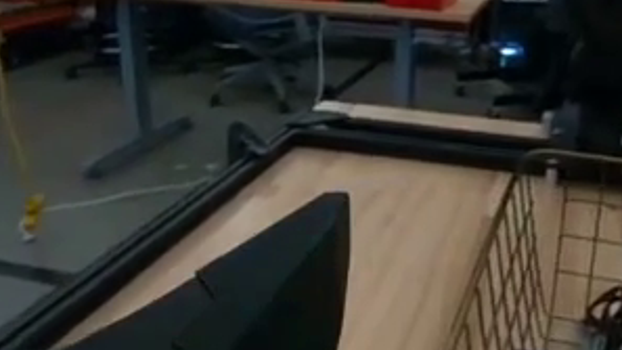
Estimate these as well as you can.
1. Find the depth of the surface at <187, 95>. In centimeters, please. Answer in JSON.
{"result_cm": 395.7}
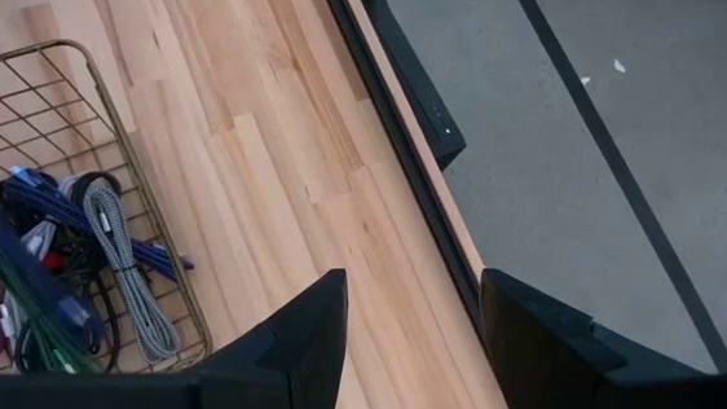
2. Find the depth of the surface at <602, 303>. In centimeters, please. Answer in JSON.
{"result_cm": 133.7}
